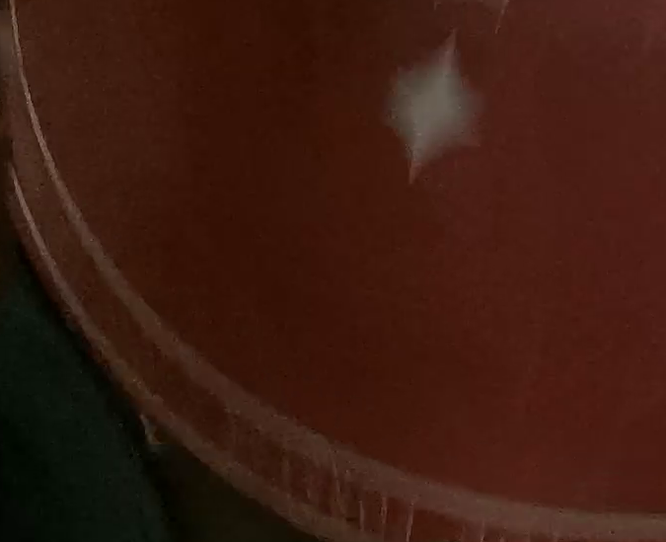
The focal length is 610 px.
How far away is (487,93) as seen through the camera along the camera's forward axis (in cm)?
12.3

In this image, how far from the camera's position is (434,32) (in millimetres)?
126

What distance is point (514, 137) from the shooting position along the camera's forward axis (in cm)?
12.2

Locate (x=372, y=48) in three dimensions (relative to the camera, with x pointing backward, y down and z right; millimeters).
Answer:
(-134, -51, 7)

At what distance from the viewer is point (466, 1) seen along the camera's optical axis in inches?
4.81

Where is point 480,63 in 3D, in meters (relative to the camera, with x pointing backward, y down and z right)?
(-0.123, -0.045, 0.029)

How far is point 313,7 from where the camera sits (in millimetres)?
139

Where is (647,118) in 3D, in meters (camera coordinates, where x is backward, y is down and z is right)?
(-0.107, -0.033, 0.059)

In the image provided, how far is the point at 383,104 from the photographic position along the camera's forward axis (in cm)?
13.4

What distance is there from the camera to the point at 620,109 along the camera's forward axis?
109mm

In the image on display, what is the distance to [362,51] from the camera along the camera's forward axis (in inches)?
5.30

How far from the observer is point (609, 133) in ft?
0.365
